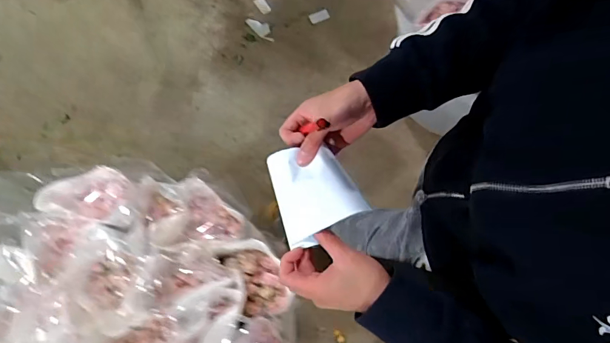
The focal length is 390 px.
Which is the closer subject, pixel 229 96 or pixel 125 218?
pixel 125 218

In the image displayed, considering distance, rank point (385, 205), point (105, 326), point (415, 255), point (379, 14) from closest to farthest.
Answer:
1. point (415, 255)
2. point (105, 326)
3. point (385, 205)
4. point (379, 14)

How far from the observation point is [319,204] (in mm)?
397

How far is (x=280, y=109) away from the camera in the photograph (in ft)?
5.01

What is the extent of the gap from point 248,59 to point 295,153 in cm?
119.6

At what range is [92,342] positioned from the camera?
2.346 feet

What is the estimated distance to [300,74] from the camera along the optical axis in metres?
1.55

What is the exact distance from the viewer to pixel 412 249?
58.0 centimetres

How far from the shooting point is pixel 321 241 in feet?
1.31

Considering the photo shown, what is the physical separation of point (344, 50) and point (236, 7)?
0.48 meters

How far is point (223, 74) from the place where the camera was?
1.53 metres

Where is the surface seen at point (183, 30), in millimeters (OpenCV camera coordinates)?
(-476, -551, 1537)

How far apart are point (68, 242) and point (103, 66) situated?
0.92 metres

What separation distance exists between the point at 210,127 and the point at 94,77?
0.47 metres

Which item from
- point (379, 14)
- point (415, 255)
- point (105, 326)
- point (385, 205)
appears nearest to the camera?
point (415, 255)

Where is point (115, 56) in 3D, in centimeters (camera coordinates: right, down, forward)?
(-71.3, -43.5, 147.9)

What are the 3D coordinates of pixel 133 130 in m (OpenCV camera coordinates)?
(-0.605, -0.144, 1.383)

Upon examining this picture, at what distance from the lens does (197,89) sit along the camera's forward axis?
153.8cm

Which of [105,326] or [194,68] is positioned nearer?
[105,326]

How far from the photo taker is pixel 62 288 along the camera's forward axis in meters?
0.73

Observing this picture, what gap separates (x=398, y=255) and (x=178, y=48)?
129.0 cm

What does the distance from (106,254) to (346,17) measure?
52.25 inches
